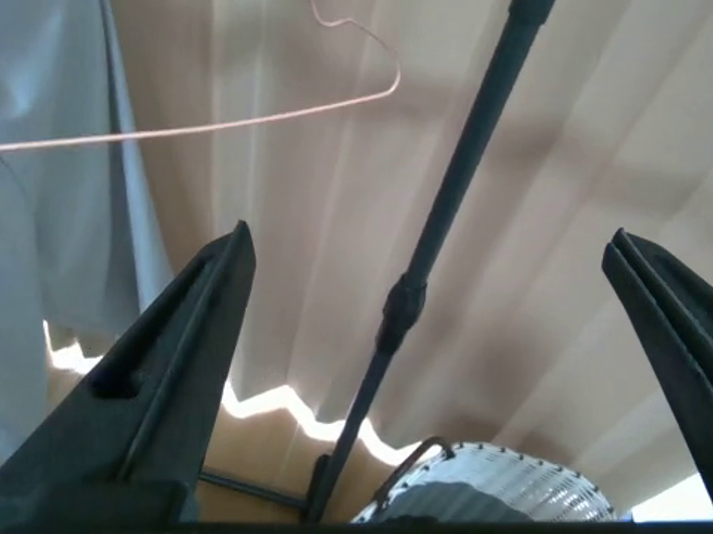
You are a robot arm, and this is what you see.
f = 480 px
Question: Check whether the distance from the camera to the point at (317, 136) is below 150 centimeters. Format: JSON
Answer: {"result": true}

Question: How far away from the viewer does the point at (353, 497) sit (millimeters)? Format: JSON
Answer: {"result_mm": 1023}

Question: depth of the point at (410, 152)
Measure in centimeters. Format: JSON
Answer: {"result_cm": 66.1}

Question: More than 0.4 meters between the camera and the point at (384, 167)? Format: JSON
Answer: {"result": true}

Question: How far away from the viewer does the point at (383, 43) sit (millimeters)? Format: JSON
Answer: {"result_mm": 562}

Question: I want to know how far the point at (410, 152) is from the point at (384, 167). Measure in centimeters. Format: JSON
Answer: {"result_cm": 4.5}

